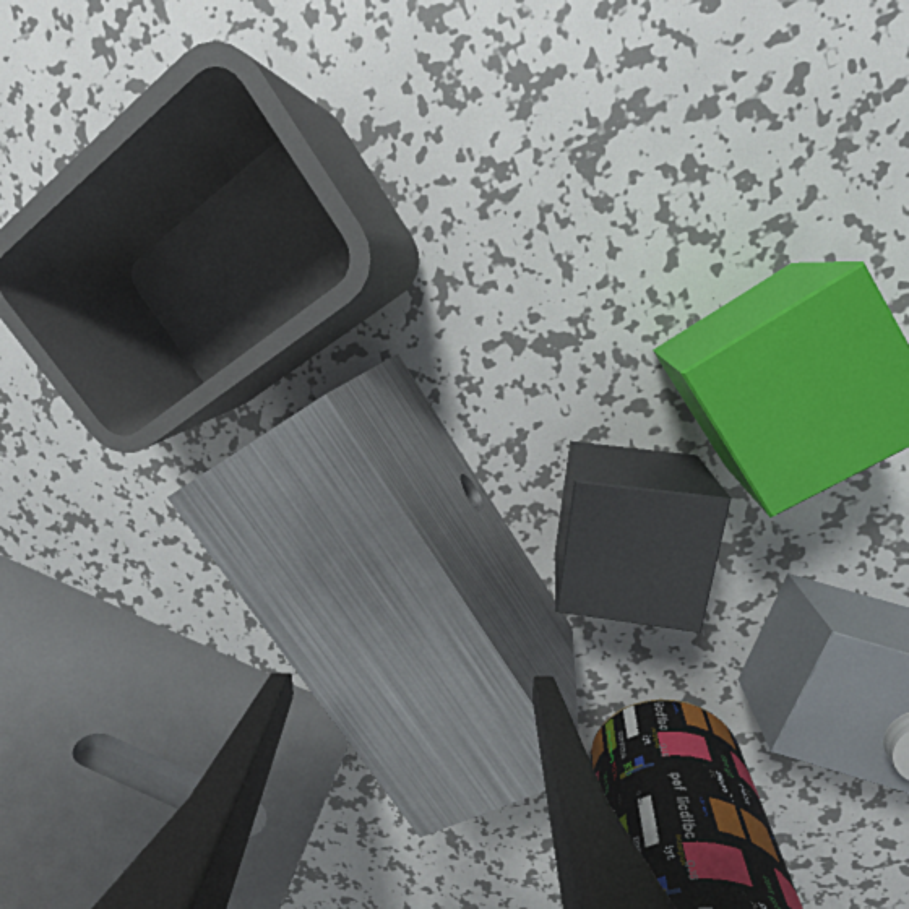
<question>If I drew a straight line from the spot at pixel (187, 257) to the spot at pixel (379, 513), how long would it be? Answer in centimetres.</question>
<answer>14.7 cm</answer>
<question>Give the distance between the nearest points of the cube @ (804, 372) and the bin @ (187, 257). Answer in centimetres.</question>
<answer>9.4 cm</answer>
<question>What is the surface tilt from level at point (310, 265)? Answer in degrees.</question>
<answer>0°</answer>
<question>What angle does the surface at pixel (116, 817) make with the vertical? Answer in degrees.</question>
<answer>0°</answer>
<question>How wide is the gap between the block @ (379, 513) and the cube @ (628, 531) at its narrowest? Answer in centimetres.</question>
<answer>1.1 cm</answer>
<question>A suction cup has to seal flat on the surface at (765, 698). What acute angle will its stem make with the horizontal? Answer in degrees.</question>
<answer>0°</answer>
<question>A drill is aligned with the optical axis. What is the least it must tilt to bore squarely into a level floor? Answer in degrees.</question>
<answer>19°</answer>
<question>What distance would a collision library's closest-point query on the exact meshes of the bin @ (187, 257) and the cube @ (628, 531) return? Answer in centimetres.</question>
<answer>8.8 cm</answer>
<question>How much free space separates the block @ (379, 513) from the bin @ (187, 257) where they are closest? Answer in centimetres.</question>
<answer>1.7 cm</answer>
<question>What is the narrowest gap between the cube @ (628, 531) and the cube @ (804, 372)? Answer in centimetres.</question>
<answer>0.6 cm</answer>
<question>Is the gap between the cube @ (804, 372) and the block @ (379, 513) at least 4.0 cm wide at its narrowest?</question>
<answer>yes</answer>
